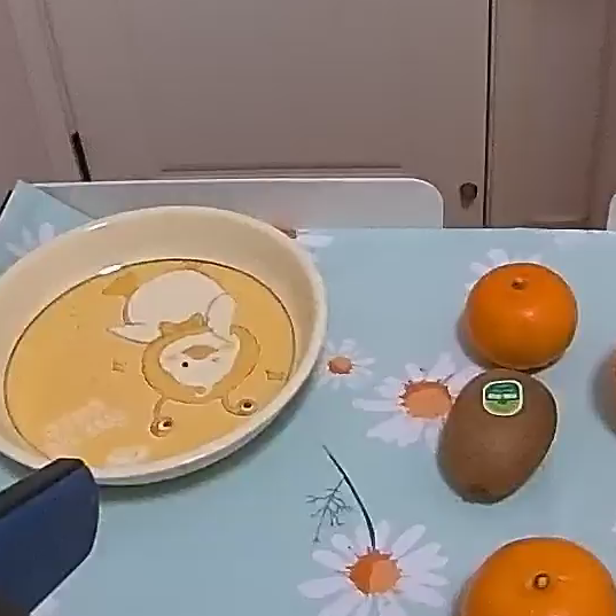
Question: For grasp planning: is the width of the kiwi less than 20 mm? Answer in JSON.
Answer: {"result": false}

Question: The large round orange seen at (538,613) is the target. Does the cream plate seen at (142,344) need to go farther from the camera or closer to it to reach it? Answer with one word. Answer in JSON.
Answer: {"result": "closer"}

Question: On the screen, to get to the cream plate seen at (142,344), which vertical direction does the large round orange seen at (538,613) need to take? Answer in JSON.
Answer: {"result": "up"}

Question: Seen from the wrist camera, is moving the cream plate seen at (142,344) toward the kiwi a move to the right or to the left? Answer in JSON.
Answer: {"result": "right"}

Question: With the large round orange seen at (538,613) as the goal, is the required motion of the cream plate seen at (142,344) to the left or to the right in the image? Answer in JSON.
Answer: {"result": "right"}

Question: Moving the large round orange seen at (538,613) toward the kiwi: up or down, as seen in the picture? Answer in JSON.
Answer: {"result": "up"}

